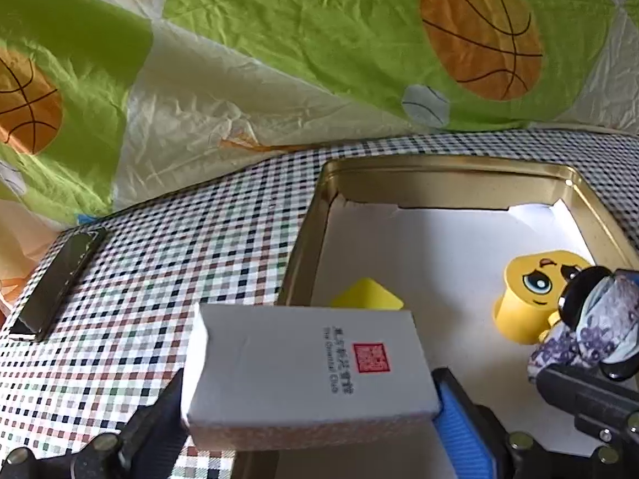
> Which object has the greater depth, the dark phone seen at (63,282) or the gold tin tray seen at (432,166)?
the dark phone
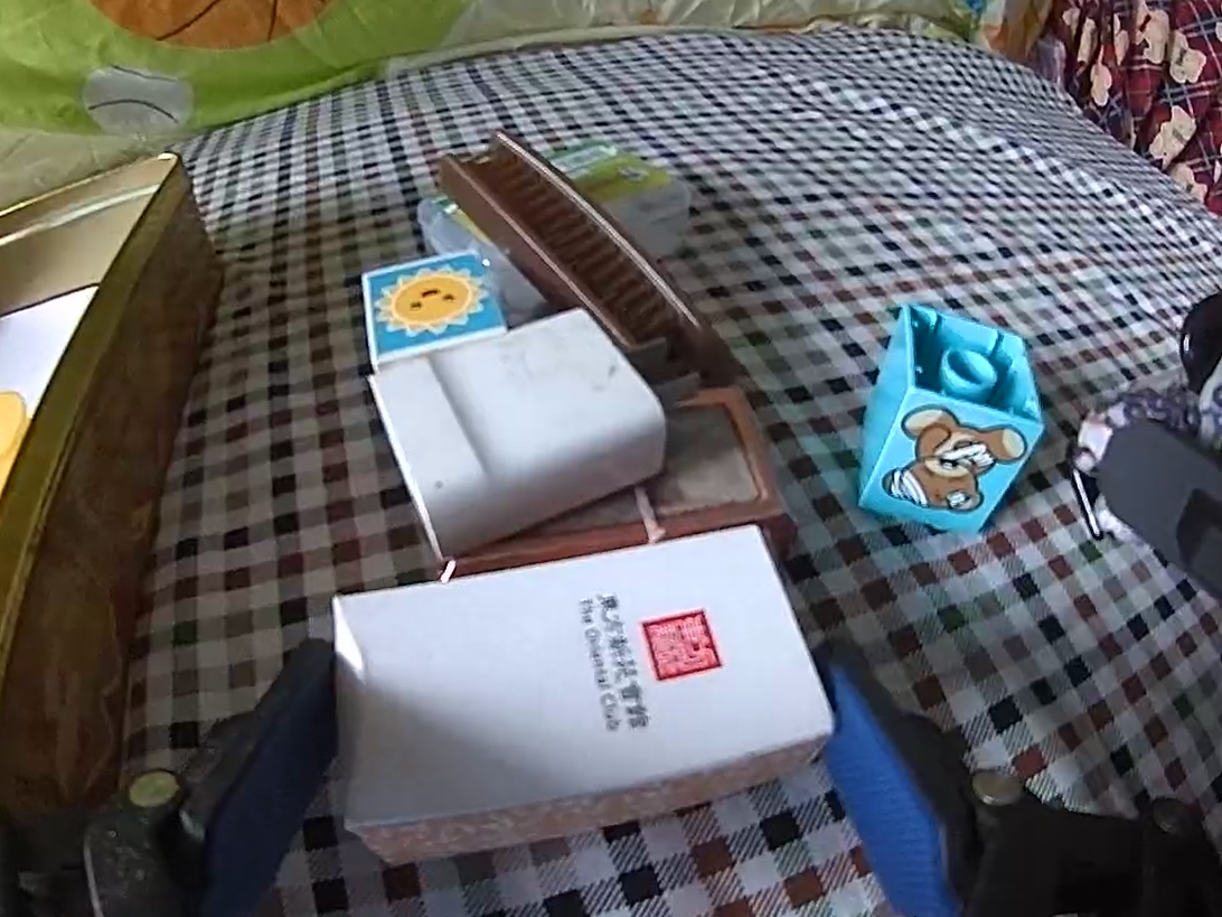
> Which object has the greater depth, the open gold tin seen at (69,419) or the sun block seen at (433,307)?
the sun block
